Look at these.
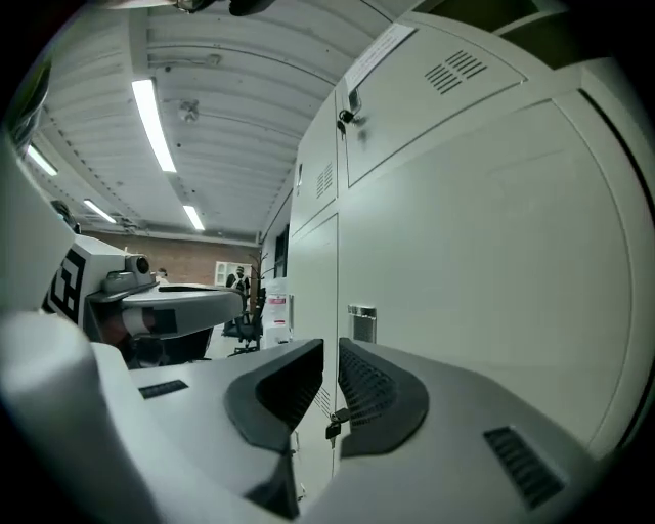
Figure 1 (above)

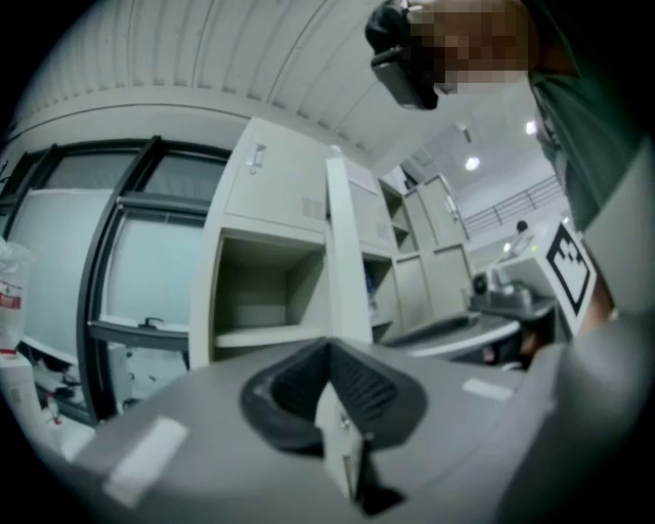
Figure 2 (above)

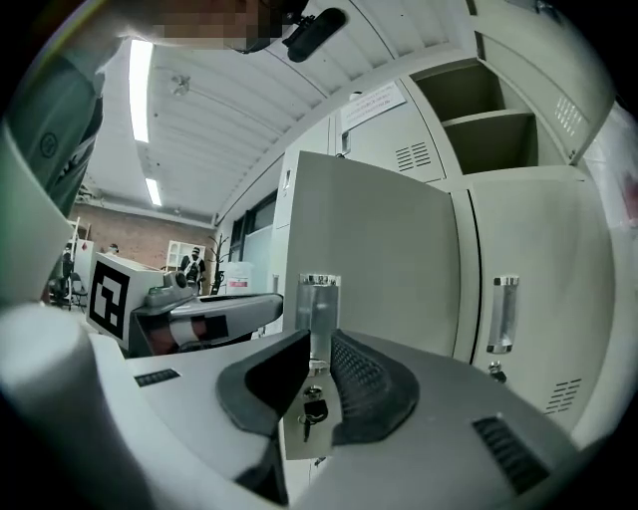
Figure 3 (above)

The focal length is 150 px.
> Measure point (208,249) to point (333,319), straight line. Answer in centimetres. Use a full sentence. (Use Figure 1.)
Taking depth into account, point (208,249) and point (333,319) are 482.9 cm apart.
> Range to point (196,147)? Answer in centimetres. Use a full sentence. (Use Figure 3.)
From where the picture was taken, point (196,147) is about 147.6 cm away.
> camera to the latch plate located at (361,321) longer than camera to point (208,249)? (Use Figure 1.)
No.
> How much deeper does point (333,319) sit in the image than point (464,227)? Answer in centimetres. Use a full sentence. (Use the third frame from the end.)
Relative to the camera, point (333,319) is deeper than point (464,227) by 13.9 cm.
